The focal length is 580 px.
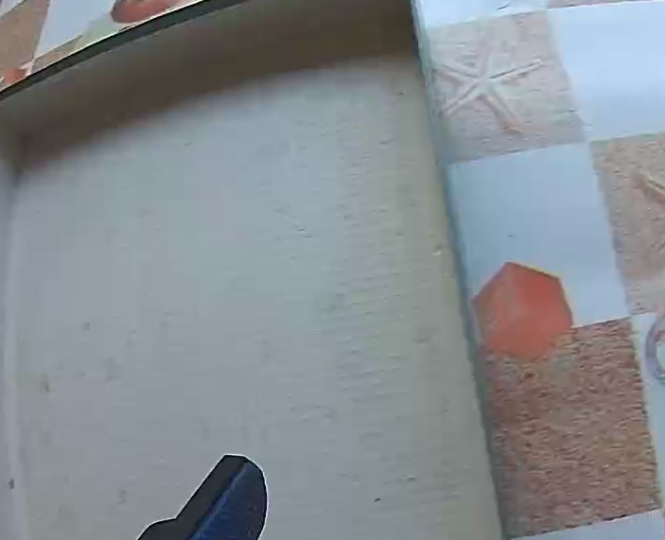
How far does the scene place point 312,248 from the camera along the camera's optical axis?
0.202 meters

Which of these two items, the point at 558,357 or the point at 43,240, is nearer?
the point at 558,357

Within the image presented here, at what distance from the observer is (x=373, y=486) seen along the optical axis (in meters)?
0.175

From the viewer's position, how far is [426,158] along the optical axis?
20.0cm

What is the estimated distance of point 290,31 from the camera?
226mm

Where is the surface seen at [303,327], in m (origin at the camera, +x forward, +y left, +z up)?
(0.195, 0.010, -0.019)

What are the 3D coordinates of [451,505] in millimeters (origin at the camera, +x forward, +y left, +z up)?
(167, -34, -73)

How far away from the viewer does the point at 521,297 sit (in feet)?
0.592

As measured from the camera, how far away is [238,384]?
19.7 centimetres

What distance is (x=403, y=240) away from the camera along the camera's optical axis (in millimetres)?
194

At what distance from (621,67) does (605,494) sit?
0.154 m

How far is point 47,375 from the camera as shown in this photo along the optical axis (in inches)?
8.87

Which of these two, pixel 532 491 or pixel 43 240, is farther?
pixel 43 240

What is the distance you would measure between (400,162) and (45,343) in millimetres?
165

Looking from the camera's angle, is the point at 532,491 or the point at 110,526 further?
the point at 110,526

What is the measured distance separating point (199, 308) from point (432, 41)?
135 mm

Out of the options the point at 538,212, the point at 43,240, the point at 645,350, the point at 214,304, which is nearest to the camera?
the point at 645,350

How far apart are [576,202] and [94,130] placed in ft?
0.692

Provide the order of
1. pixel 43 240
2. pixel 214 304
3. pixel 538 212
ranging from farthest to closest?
pixel 43 240 → pixel 214 304 → pixel 538 212

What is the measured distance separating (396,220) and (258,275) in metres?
0.052

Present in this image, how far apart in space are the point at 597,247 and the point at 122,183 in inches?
7.44

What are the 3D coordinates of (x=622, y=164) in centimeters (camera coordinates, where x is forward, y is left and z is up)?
(18.1, -9.8, 3.8)

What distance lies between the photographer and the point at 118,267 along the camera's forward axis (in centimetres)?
22.6
